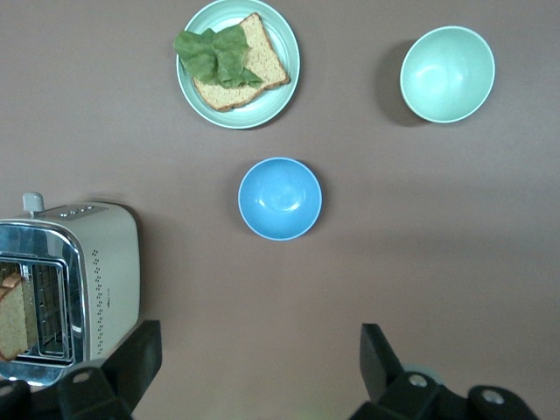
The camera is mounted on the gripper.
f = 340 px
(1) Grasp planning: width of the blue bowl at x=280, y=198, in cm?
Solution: 13.8
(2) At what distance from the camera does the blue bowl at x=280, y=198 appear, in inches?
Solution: 23.2
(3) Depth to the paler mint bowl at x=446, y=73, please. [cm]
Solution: 53.5
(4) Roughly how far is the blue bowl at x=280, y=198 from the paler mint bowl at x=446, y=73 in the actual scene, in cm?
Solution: 33.4
